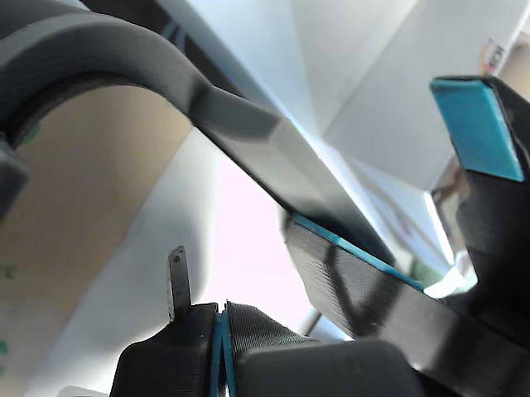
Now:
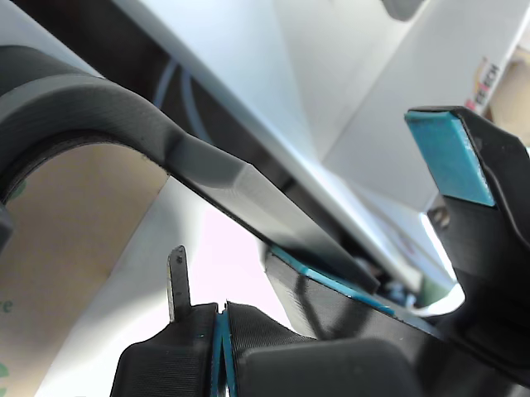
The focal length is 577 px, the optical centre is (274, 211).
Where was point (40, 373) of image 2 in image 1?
[40, 349]
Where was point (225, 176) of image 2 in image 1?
[258, 131]
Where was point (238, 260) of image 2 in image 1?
[256, 228]
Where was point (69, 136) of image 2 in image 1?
[90, 78]
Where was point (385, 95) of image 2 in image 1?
[388, 71]
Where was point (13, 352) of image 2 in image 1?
[12, 325]
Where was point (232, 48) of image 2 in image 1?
[239, 13]
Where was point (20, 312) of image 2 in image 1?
[22, 278]
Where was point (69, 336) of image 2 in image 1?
[74, 307]
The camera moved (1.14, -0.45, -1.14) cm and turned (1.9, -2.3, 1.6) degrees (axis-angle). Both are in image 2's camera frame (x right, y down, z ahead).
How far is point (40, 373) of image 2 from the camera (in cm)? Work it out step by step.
Match in image 1: (40, 349)
Lens distortion: too large to triangulate
Depth by eye ~ 11.7 cm
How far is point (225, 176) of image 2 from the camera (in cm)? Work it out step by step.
Match in image 1: (258, 131)
Lens distortion: small
With the camera's turn undone = (258, 131) rotated by (-1.9, 2.3, -1.6) degrees = (279, 151)
Parallax in x = 279 - 225 = 54 px
Pixels from centre = 279 - 274 = 5 px
Depth = (focal length * move right - pixels from centre * move ahead) / parallax = (577 * 1.14 - 5 * (-1.14)) / 54 = (657.78 - (-5.7)) / 54 = 663.48 / 54 = 12.3 cm
